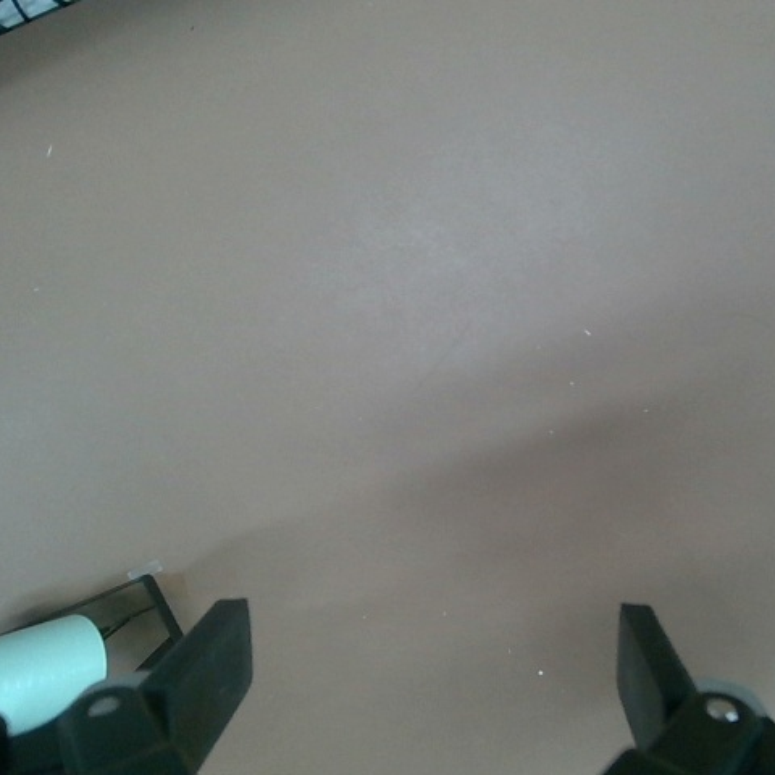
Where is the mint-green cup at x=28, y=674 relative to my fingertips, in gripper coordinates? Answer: Left by 289 millimeters, down by 158 millimeters, forward by 235 millimeters
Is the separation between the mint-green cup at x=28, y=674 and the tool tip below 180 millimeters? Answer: No
